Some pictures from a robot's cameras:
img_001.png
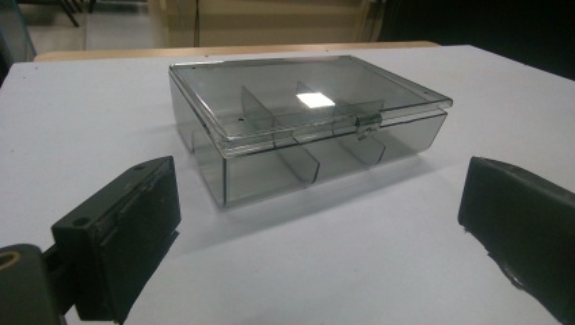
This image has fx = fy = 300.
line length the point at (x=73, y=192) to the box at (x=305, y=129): 5.6 in
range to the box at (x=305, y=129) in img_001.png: 6.7 in
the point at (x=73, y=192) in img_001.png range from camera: 6.8 in
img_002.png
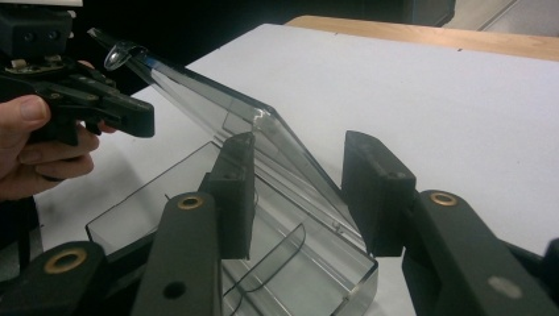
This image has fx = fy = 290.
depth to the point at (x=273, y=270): 8.0 in
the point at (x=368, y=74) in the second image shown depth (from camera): 14.6 in
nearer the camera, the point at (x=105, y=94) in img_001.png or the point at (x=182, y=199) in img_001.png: the point at (x=182, y=199) in img_001.png
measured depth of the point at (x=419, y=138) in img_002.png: 10.5 in
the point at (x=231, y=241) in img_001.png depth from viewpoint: 6.2 in
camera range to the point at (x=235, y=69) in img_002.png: 18.7 in
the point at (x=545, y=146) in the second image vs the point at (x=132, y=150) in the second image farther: the point at (x=132, y=150) in the second image
